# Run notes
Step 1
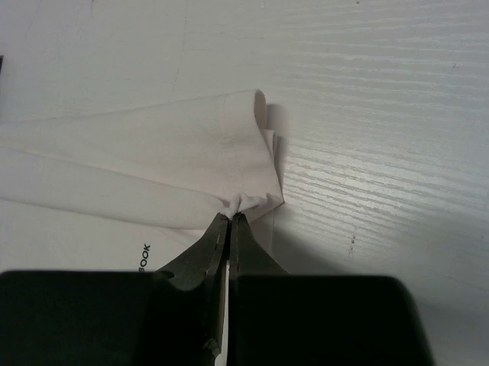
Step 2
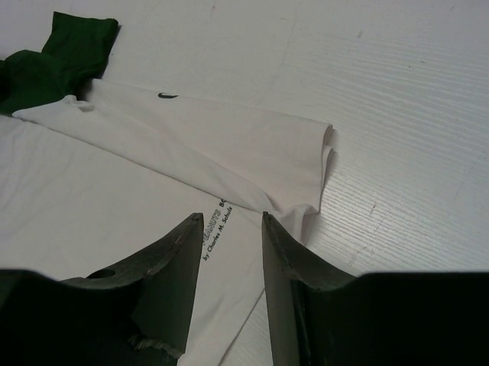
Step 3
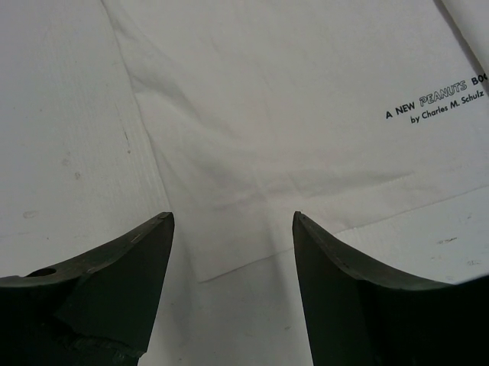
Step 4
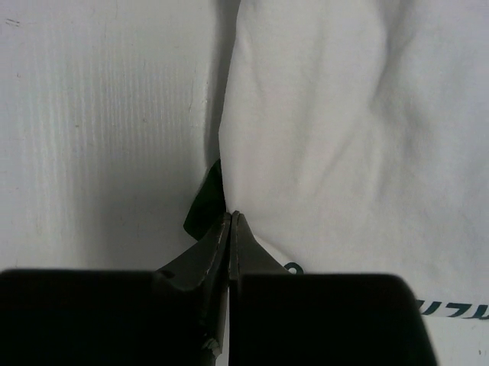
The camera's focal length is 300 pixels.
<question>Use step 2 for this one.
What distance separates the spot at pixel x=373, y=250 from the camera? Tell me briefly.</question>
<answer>227 millimetres, roughly.</answer>
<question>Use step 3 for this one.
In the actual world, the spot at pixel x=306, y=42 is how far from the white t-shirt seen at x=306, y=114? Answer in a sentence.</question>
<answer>They're about 57 millimetres apart.</answer>
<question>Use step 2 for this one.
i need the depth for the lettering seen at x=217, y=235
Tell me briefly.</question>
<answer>Close to 287 millimetres.</answer>
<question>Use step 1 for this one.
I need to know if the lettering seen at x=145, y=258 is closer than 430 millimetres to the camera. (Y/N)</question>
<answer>Y.</answer>
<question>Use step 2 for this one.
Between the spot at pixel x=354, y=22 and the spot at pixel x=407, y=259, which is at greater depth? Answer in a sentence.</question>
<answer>I think the spot at pixel x=354, y=22.</answer>
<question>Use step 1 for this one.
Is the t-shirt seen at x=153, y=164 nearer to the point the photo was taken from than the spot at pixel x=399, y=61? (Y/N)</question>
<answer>N.</answer>
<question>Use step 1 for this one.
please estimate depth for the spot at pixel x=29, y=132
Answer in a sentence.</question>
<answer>It's 277 millimetres away.</answer>
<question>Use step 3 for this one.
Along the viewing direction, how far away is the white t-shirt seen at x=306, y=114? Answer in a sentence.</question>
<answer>It's about 232 millimetres away.</answer>
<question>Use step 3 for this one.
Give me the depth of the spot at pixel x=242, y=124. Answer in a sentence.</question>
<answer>That's 236 millimetres.</answer>
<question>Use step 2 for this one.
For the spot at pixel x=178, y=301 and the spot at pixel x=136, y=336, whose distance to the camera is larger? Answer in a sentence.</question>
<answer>The spot at pixel x=178, y=301 is the farther one.</answer>
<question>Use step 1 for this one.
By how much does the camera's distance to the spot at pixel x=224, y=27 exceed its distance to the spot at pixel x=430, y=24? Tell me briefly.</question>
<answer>Roughly 60 millimetres farther from the camera.</answer>
